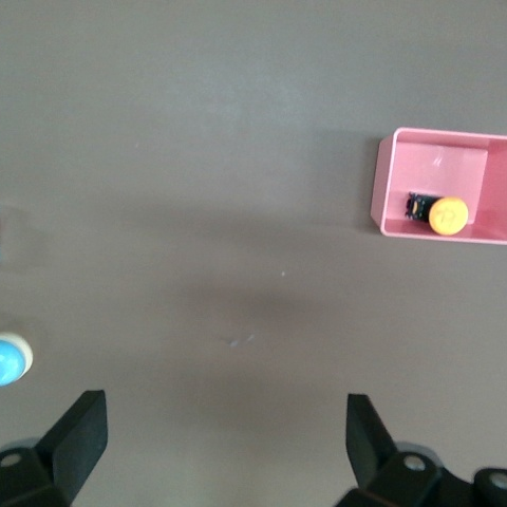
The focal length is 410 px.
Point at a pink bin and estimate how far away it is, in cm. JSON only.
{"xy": [476, 168], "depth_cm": 47.4}
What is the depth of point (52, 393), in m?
0.539
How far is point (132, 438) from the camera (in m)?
0.556
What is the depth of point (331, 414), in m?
0.550
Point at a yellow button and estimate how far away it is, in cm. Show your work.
Location: (448, 217)
Edge pixels: (429, 216), (467, 216)
Size in pixels = 467 − 429 = 38 px
True size ≈ 3.9 cm
Distance = focal length × true size / size in pixels = 410 × 3.9 / 38 = 42.1 cm
